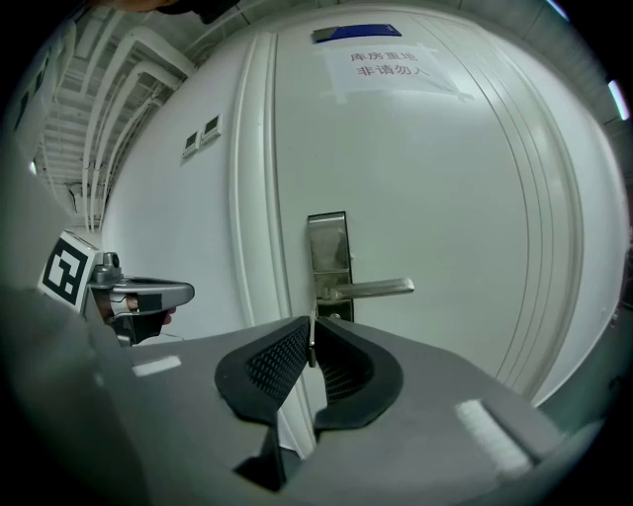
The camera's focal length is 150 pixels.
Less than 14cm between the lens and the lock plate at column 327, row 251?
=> No.
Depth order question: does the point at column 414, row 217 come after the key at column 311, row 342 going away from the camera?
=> Yes.
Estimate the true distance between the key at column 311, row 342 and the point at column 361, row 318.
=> 19.1cm.
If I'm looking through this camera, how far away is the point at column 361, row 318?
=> 25.8cm.
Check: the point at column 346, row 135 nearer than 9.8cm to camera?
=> No.
